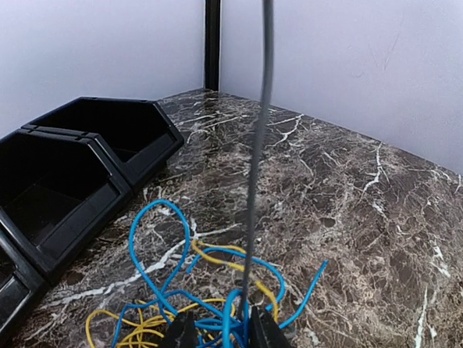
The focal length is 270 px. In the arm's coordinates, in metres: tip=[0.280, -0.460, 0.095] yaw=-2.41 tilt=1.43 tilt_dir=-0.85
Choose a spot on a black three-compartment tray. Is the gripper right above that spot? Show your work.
Black three-compartment tray: at (8, 287)
Where the gripper would land: below the picture
Gap right in the picture ≈ -0.143 m
Gap up in the picture ≈ 0.025 m
Picture right, in the arm's axes = (cos(yaw), sin(yaw)) = (cos(-2.41), sin(-2.41)) = (-0.744, -0.668)
Picture up, in the arm's axes = (-sin(yaw), cos(yaw)) = (0.668, -0.744)
Move = gap right × picture right + gap up × picture up = -0.143 × (-0.744, -0.668) + 0.025 × (0.668, -0.744) = (0.123, 0.077) m
Goal = tip + move = (0.280, -0.460) + (0.123, 0.077) = (0.403, -0.383) m
Distance to move = √(0.123² + 0.077²) = 0.145 m
Lined up (within 0.02 m)? 0.145 ≥ 0.02, so no
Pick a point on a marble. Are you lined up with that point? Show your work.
Marble: at (347, 199)
Where the gripper would land: below the picture
Gap right in the picture ≈ 0.152 m
Gap up in the picture ≈ 0.183 m
Picture right, in the arm's axes = (cos(yaw), sin(yaw)) = (cos(-2.41), sin(-2.41)) = (-0.744, -0.668)
Picture up, in the arm's axes = (-sin(yaw), cos(yaw)) = (0.668, -0.744)
Move = gap right × picture right + gap up × picture up = 0.152 × (-0.744, -0.668) + 0.183 × (0.668, -0.744) = (0.009, -0.238) m
Goal = tip + move = (0.280, -0.460) + (0.009, -0.238) = (0.289, -0.698) m
Distance to move = √(0.009² + (-0.238)²) = 0.238 m
Lined up (within 0.02 m)? 0.238 ≥ 0.02, so no
